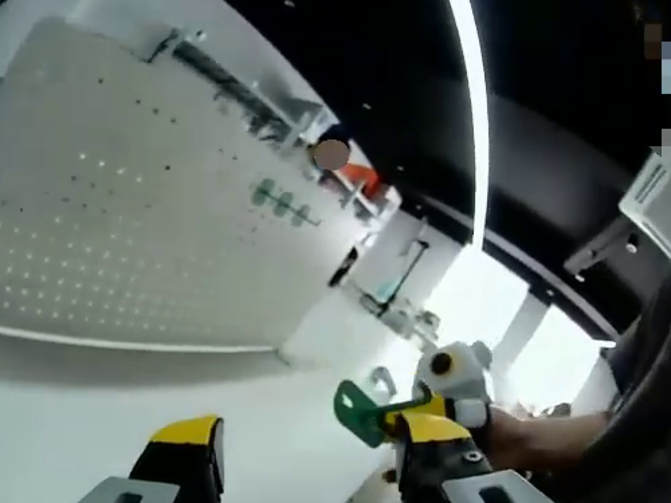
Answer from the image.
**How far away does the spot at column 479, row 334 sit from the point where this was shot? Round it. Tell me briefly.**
Approximately 4.8 m.

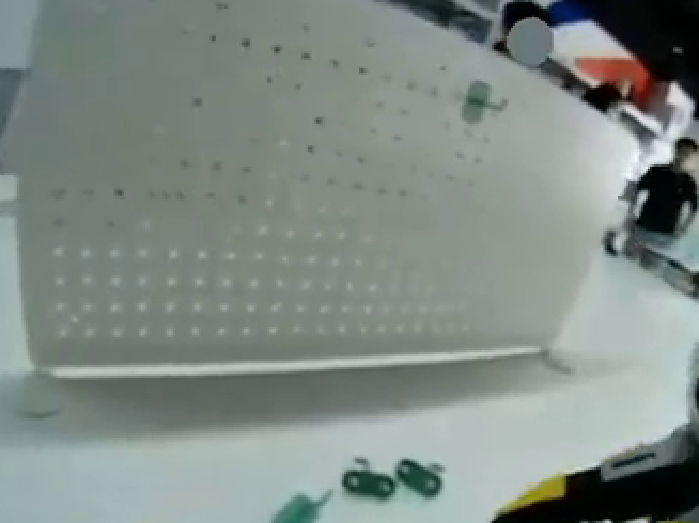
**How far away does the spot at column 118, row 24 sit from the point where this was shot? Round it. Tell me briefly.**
Approximately 0.3 m.

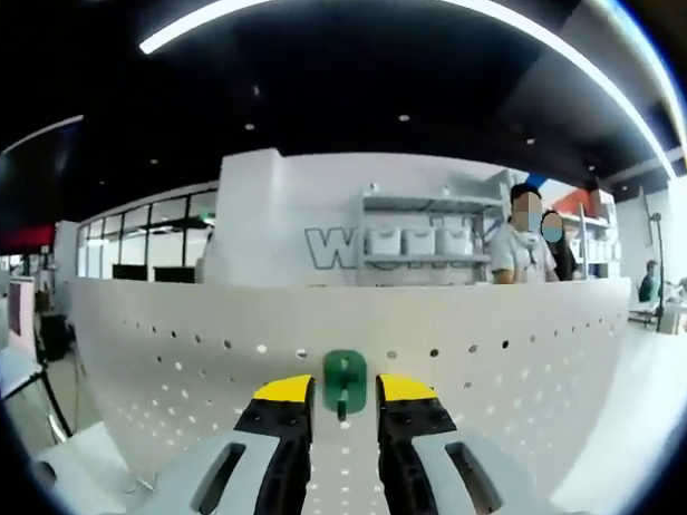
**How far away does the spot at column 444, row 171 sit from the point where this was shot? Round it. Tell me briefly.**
Approximately 2.6 m.

